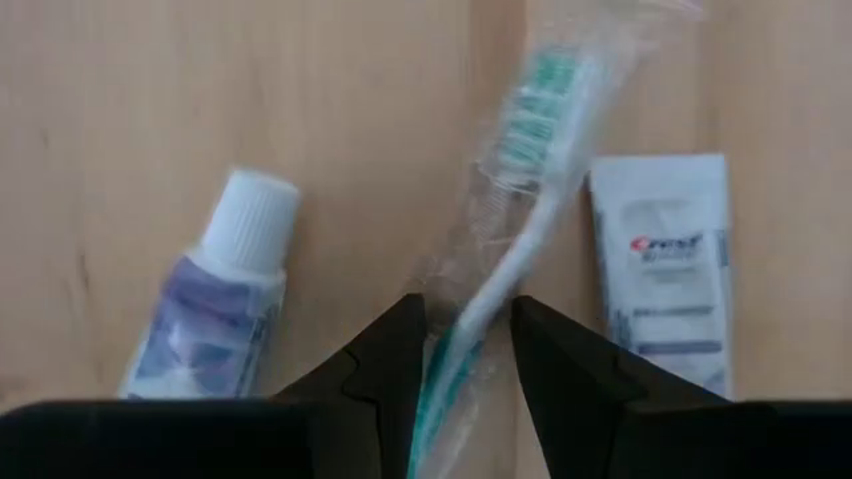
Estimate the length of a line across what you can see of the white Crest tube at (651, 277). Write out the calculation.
Physical size ≈ 3.2 cm
Endpoints: (600, 279), (728, 275)
Size in the image = √((728 − 600)² + (279 − 275)²) = 128 px
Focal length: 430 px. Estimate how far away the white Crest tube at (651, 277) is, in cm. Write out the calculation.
Depth = focal length × physical size ÷ size in the image = 430 × 3.2 ÷ 128 = 10.8 cm
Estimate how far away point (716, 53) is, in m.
0.11
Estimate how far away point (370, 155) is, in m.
0.10
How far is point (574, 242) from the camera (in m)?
0.11
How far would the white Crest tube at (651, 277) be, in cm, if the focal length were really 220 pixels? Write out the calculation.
Depth = focal length × physical size ÷ size in the image = 220 × 3.2 ÷ 128 = 5.5 cm
